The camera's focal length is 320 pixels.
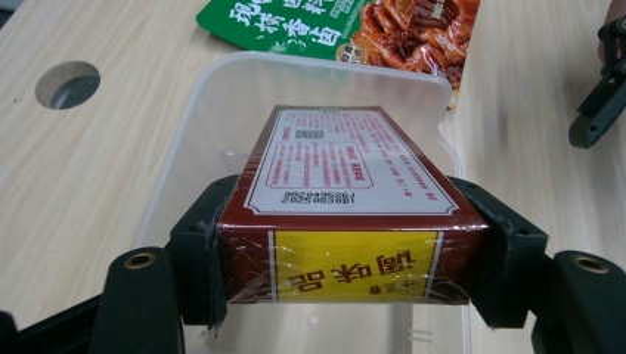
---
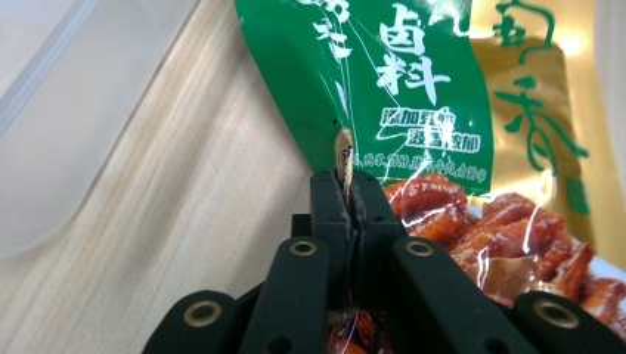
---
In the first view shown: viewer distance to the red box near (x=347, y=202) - 76 mm
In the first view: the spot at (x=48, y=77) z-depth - 266 mm
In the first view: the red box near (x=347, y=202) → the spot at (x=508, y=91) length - 266 mm
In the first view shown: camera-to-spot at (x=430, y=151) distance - 193 mm
